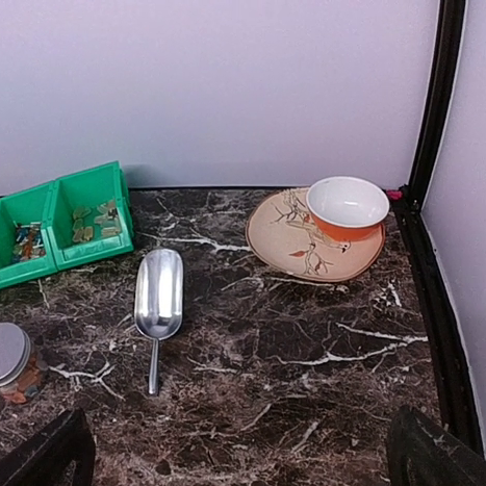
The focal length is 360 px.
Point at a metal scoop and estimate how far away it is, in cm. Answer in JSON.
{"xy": [159, 286], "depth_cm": 40.9}
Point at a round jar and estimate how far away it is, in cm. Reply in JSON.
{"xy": [6, 363], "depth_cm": 33.1}
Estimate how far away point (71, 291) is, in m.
0.488
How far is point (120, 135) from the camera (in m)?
0.612
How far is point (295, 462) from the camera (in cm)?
30.7
